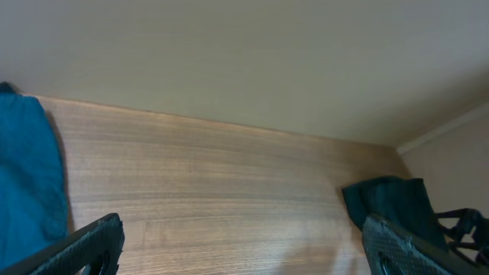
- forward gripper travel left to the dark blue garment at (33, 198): 228 mm
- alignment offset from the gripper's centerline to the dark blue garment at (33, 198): Left by 328 mm and down by 179 mm
